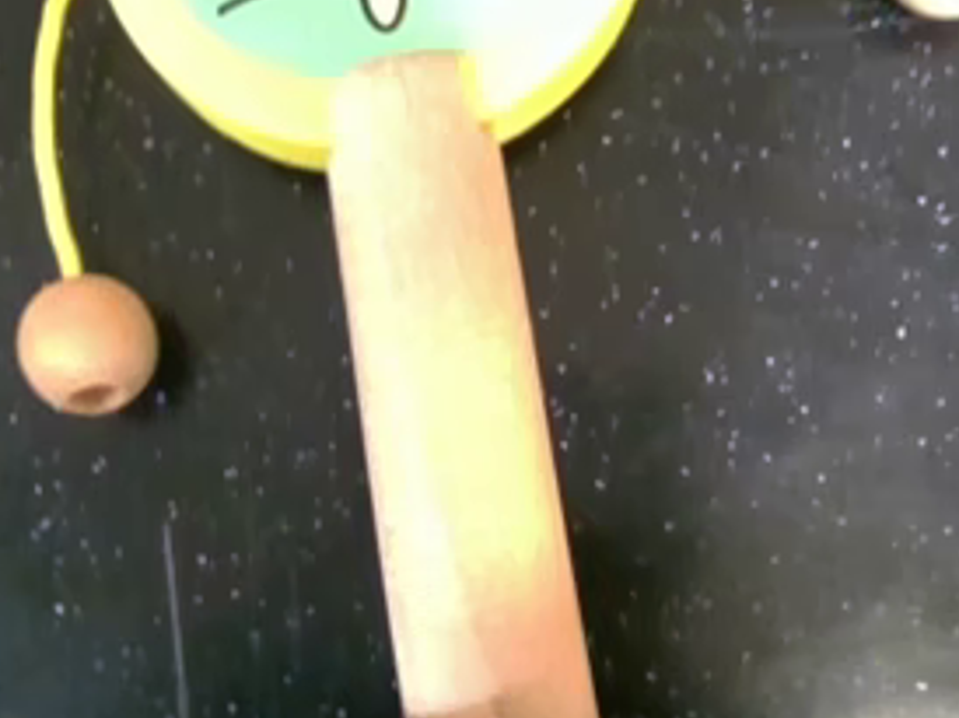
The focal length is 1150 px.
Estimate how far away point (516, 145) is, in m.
0.106
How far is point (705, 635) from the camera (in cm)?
10.1
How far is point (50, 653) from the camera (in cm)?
10.2
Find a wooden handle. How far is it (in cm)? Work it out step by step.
Location: (484, 611)
Endpoints: (365, 441), (544, 411)
Size in the image = √((544 − 365)² + (441 − 411)²) = 181 px
Physical size ≈ 1.5 cm
Distance = focal length × physical size / size in the image = 1150 × 1.5 / 181 = 9.5 cm
